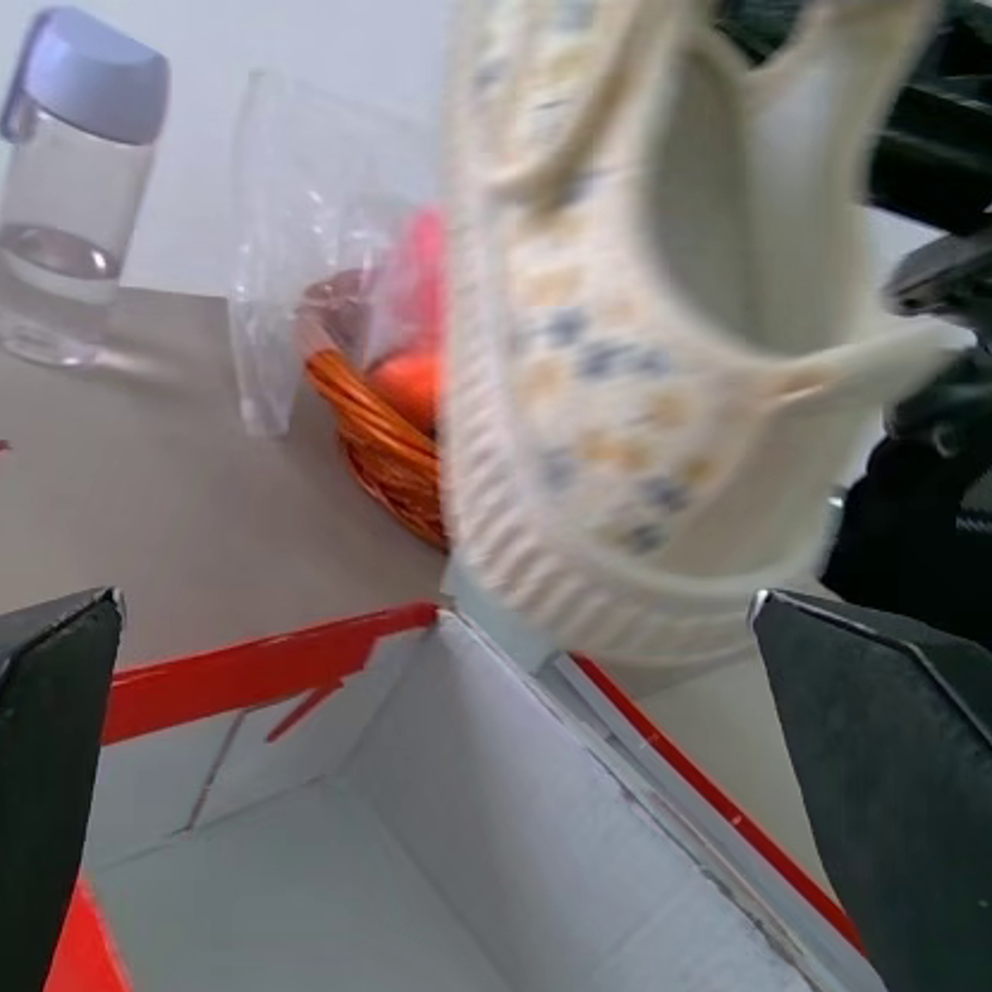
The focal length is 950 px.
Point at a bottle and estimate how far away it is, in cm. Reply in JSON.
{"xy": [65, 192], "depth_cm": 41.9}
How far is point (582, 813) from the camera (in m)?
0.277
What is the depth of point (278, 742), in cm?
29.1
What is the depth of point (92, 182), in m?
0.417
